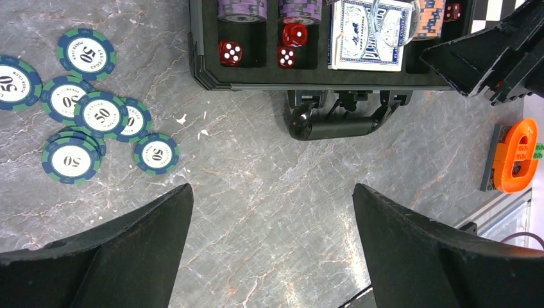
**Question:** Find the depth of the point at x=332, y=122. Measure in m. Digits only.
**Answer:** 0.317

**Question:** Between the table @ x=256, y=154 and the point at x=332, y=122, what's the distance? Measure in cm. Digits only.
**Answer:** 9.4

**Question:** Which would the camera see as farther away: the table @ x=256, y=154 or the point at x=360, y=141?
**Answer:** point at x=360, y=141

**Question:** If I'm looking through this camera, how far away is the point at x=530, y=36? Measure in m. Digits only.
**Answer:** 0.224

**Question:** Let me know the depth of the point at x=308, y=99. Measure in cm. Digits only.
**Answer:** 27.1

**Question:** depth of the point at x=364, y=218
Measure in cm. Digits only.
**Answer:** 12.9

